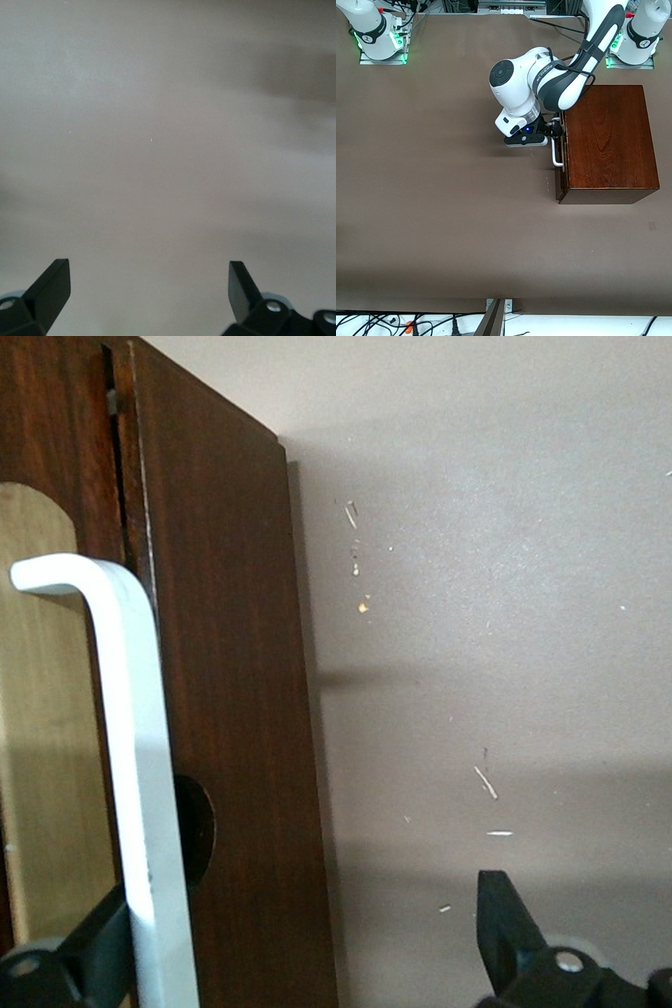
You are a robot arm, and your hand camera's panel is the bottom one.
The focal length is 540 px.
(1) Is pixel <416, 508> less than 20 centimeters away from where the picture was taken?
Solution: nope
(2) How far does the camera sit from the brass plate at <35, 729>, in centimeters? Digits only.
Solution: 13.9
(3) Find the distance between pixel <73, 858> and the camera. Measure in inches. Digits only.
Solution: 5.7
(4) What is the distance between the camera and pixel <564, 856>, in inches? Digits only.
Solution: 9.2
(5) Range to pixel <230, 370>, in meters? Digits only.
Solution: 0.286
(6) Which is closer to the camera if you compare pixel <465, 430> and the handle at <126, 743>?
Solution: handle at <126, 743>
